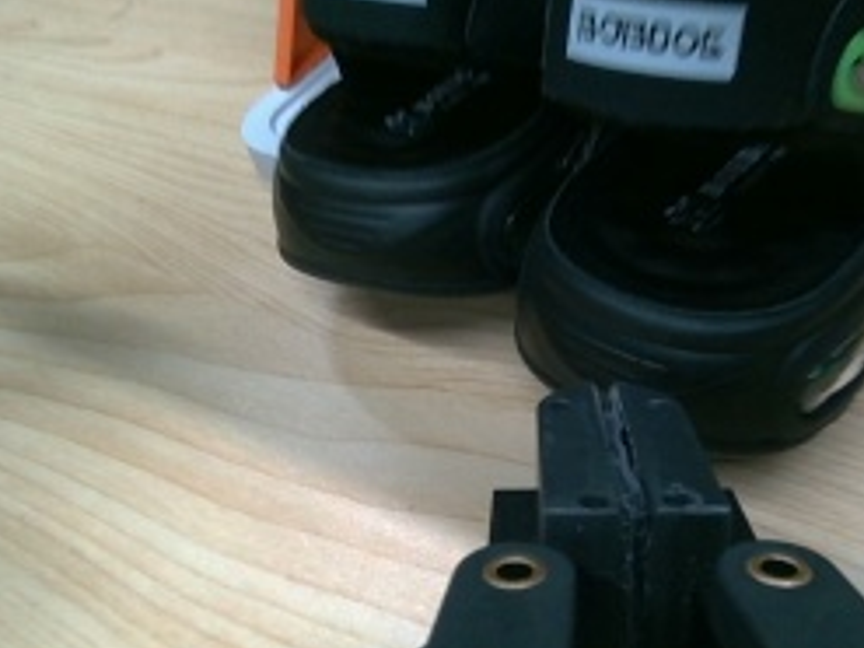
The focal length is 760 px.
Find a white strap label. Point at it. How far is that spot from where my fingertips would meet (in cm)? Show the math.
Where the fingertips would meet: at (601, 436), depth ≈ 11.2 cm
White strap label: at (641, 33), depth ≈ 11.5 cm
Forward = object depth − fingertip depth = 11.5 − 11.2 = 0.3 cm
Right of the fingertips ≈ 0.6 cm
Down from the fingertips ≈ -6.1 cm
Straight-line distance = √(forward² + right² + down²) = √(0.3² + 0.6² + (-6.1)²) = 6.1 cm
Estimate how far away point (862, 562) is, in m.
0.146
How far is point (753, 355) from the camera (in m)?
0.128
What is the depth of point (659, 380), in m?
0.131
